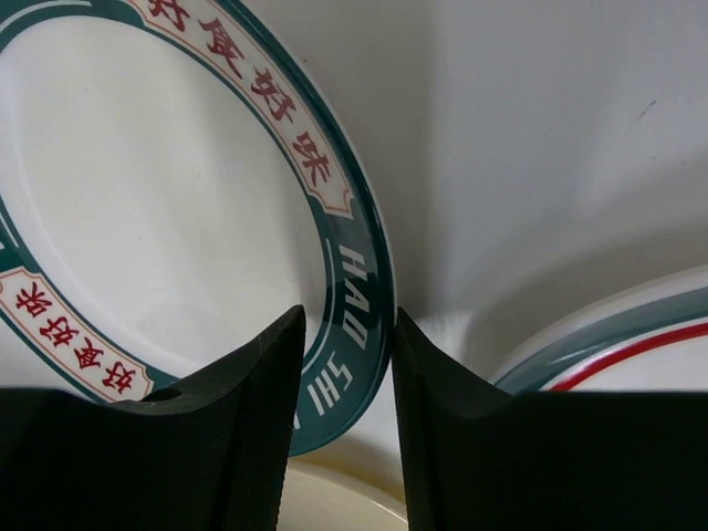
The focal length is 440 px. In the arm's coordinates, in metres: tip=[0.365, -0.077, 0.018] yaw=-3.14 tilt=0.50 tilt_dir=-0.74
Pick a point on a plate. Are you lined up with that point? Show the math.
Plate: pixel (188, 196)
Going straight down, the gripper lands at: (346, 318)
Error right in the picture ≈ -0.060 m
Error up in the picture ≈ 0.035 m
Picture right, in the arm's axes = (cos(yaw), sin(yaw)) = (cos(-3.14), sin(-3.14)) = (-1.000, -0.002)
Picture up, in the arm's axes = (-sin(yaw), cos(yaw)) = (0.002, -1.000)
Move = error right * picture right + error up * picture up = -0.060 * (-1.000, -0.002) + 0.035 * (0.002, -1.000) = (0.060, -0.035) m
New position = tip + move = (0.365, -0.077) + (0.060, -0.035) = (0.425, -0.112) m
Distance to move = sqrt(0.060^2 + (-0.035)^2) = 0.069 m
Lined up (within 0.02 m)? 0.069 >= 0.02, so no
